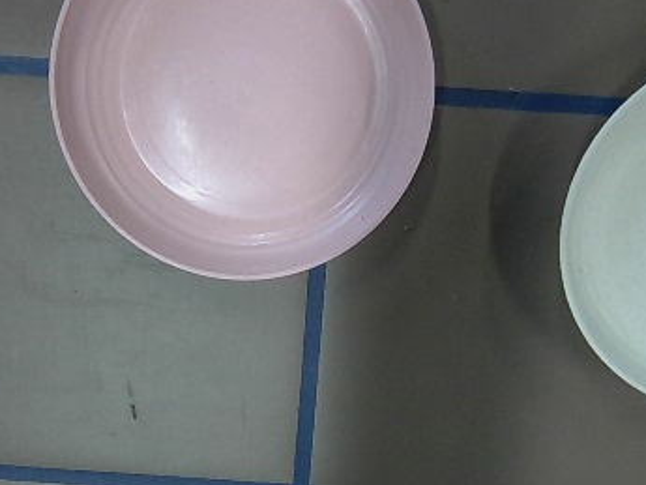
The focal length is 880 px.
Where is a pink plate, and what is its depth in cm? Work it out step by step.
Location: (244, 53)
Opposite edges: (51, 81), (433, 81)
Span in the image = 433 − 51 = 382 px
True span ≈ 19.8 cm
Distance from the camera = focal length × true span / span in the image = 880 × 19.8 / 382 = 45.6 cm
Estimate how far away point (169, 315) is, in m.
0.500
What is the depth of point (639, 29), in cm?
45.8
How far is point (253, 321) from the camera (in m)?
0.500
